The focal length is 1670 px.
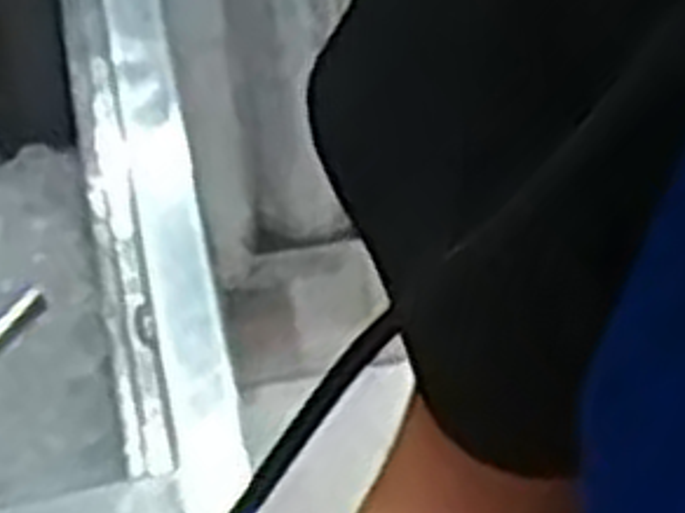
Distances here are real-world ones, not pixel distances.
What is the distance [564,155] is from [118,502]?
476mm

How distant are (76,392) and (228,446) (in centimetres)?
37.7

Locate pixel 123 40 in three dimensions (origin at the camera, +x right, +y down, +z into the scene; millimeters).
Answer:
(-131, -129, 1030)

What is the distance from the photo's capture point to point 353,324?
68.53 inches

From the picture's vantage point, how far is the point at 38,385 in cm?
110.9

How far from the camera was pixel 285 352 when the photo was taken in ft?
5.624

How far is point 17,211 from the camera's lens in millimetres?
1179

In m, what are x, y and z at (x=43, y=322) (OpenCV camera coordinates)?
(-0.197, 0.044, 1.130)

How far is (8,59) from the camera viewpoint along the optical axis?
1.225 m

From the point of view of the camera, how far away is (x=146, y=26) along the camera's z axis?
1.037 metres

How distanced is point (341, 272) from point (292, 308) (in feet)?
0.202

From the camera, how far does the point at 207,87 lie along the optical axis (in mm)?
1524

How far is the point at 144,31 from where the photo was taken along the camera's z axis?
40.63 inches

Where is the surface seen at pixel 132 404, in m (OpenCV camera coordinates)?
(-0.104, 0.074, 0.846)

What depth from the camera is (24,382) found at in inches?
43.62
